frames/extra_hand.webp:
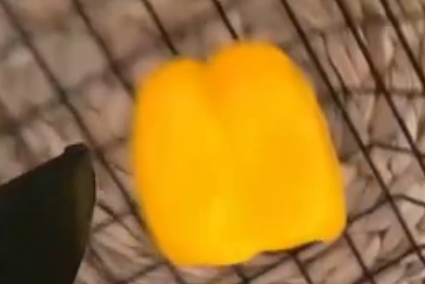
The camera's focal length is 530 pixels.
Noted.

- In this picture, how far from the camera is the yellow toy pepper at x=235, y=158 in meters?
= 0.15
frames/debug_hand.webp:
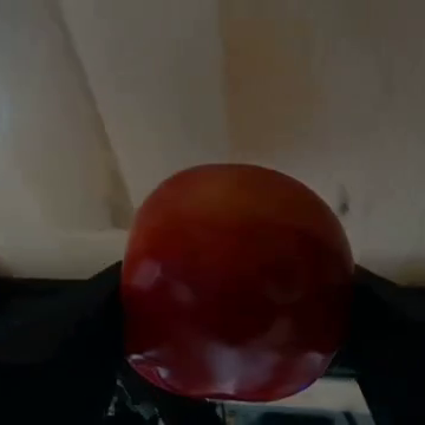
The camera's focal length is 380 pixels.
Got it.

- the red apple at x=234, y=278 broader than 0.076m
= no
